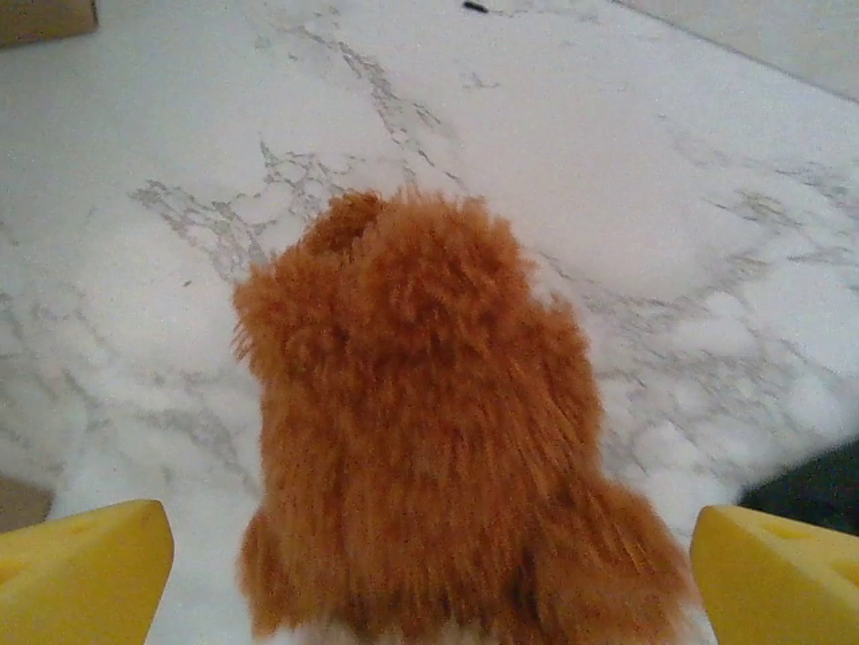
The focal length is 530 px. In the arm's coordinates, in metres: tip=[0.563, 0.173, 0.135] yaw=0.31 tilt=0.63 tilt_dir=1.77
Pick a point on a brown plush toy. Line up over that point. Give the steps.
Brown plush toy: at (436, 493)
Spot straight below the gripper: (423, 508)
Error right in the picture ≈ 0.003 m
Error up in the picture ≈ 0.003 m
Picture right, in the arm's axes = (cos(yaw), sin(yaw)) = (cos(0.31), sin(0.31)) = (0.952, 0.305)
Picture up, in the arm's axes = (-sin(yaw), cos(yaw)) = (-0.305, 0.952)
Move = error right × picture right + error up × picture up = 0.003 × (0.952, 0.305) + 0.003 × (-0.305, 0.952) = (0.002, 0.004) m
Target = tip + move = (0.563, 0.173) + (0.002, 0.004) = (0.565, 0.177) m
Distance to move = √(0.002² + 0.004²) = 0.004 m
Lined up already (within 0.02 m)? 0.004 < 0.02, so yes
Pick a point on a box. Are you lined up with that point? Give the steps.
Box: at (28, 20)
Spot straight below the gripper: (423, 508)
Error right in the picture ≈ -0.155 m
Error up in the picture ≈ 0.179 m
Picture right, in the arm's axes = (cos(yaw), sin(yaw)) = (cos(0.31), sin(0.31)) = (0.952, 0.305)
Picture up, in the arm's axes = (-sin(yaw), cos(yaw)) = (-0.305, 0.952)
Move = error right × picture right + error up × picture up = -0.155 × (0.952, 0.305) + 0.179 × (-0.305, 0.952) = (-0.202, 0.123) m
Target = tip + move = (0.563, 0.173) + (-0.202, 0.123) = (0.361, 0.296) m
Distance to move = √((-0.202)² + 0.123²) = 0.237 m
Lined up (within 0.02 m)? 0.237 ≥ 0.02, so no
